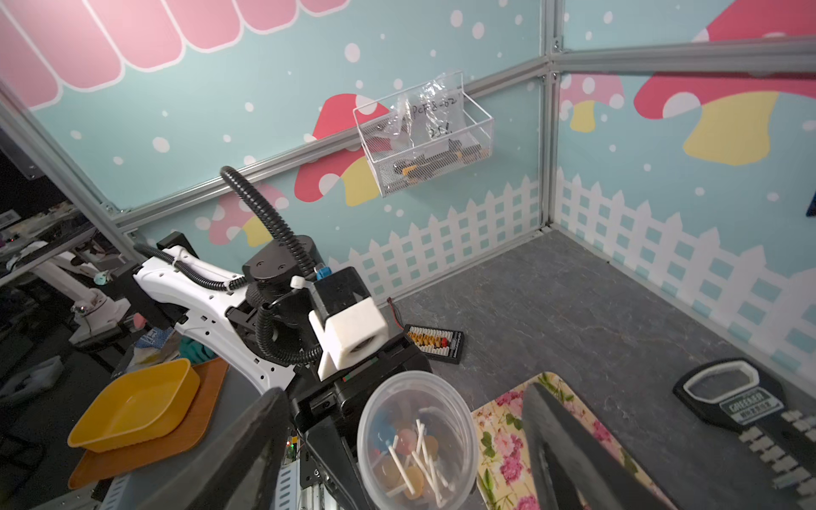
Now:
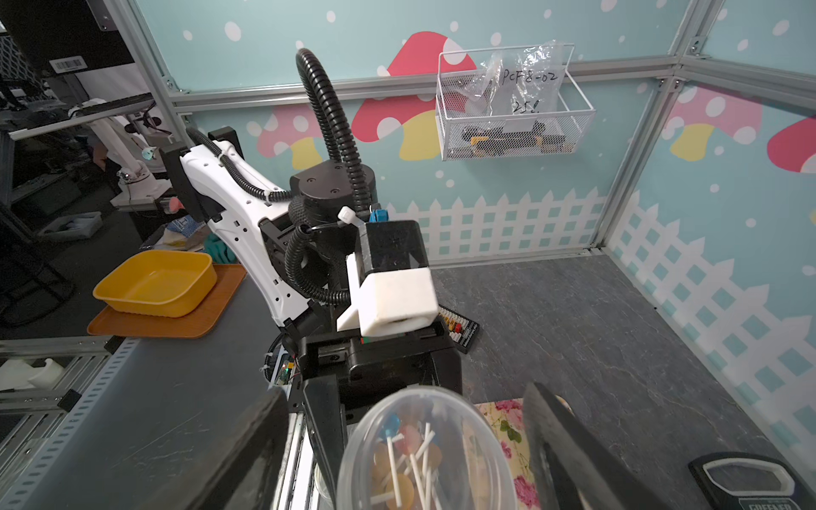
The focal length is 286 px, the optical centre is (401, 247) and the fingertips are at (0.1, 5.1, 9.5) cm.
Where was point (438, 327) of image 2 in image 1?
[403, 341]
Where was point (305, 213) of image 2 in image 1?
[261, 295]
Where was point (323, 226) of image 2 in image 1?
[281, 298]
